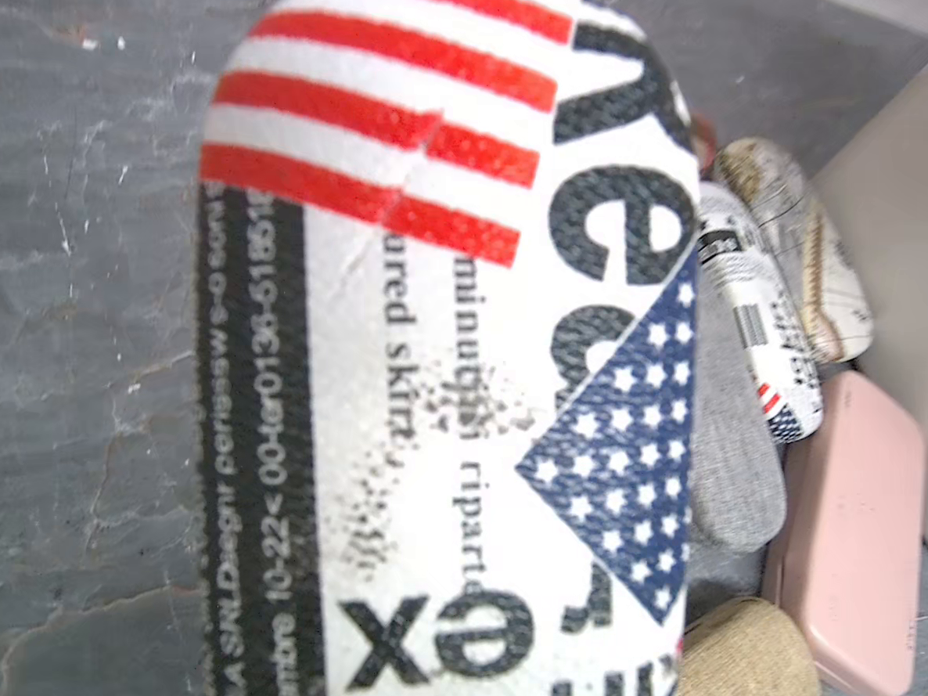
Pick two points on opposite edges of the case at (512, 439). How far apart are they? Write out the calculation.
Actual size ≈ 5.3 cm
Edge pixels: (200, 439), (689, 439)
Size in the image = 689 − 200 = 489 px
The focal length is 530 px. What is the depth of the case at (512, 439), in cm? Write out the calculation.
Depth = focal length × actual size / size in the image = 530 × 5.3 / 489 = 5.7 cm
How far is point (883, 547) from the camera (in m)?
0.277
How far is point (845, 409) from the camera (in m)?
0.304
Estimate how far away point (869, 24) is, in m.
0.570
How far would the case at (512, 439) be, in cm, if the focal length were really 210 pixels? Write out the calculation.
Depth = focal length × actual size / size in the image = 210 × 5.3 / 489 = 2.3 cm
